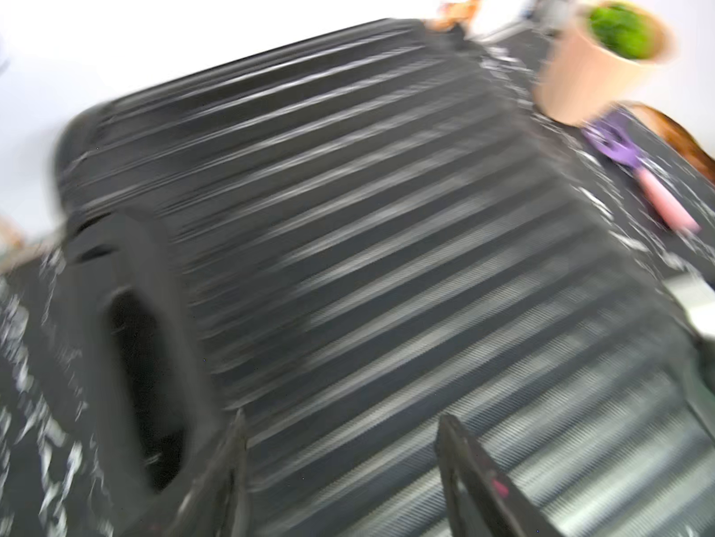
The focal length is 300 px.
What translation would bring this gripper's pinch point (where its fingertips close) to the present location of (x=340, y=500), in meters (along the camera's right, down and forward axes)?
(-0.005, 0.056, 0.050)

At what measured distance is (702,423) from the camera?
0.178 metres

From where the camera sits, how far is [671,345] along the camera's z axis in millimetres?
190

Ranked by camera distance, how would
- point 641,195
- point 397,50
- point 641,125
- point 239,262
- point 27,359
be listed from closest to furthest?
point 239,262 < point 397,50 < point 27,359 < point 641,195 < point 641,125

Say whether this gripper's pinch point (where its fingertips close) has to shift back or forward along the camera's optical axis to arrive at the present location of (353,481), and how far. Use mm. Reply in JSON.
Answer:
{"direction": "forward", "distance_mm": 53}

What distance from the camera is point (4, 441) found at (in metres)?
0.304

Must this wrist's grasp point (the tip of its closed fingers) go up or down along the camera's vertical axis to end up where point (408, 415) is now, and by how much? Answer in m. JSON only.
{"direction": "down", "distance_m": 0.023}

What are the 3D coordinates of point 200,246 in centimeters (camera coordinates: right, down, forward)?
(-9.6, -1.3, 18.0)

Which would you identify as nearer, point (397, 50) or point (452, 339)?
point (452, 339)

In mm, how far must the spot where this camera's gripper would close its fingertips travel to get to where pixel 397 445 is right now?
73

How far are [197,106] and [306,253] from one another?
13.7 cm

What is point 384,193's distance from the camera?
20.0 cm

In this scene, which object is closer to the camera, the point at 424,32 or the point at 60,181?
the point at 60,181

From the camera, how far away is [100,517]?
29.5 cm

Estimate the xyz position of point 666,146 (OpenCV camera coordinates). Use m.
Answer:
(0.541, -0.201, 0.543)

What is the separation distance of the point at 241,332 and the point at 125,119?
0.560 feet

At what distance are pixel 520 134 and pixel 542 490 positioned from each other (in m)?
0.215

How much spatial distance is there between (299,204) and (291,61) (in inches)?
4.94

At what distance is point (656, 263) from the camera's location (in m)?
0.462

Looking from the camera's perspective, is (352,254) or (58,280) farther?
(58,280)

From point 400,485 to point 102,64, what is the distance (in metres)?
0.451

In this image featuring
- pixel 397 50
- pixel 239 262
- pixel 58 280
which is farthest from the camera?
pixel 58 280

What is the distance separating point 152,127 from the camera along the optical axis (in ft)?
0.670

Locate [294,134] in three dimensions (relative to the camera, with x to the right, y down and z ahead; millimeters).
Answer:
(-45, -89, 210)

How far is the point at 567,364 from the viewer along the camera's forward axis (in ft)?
0.585

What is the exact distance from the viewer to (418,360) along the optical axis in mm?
169

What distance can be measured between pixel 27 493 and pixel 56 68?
0.403 metres
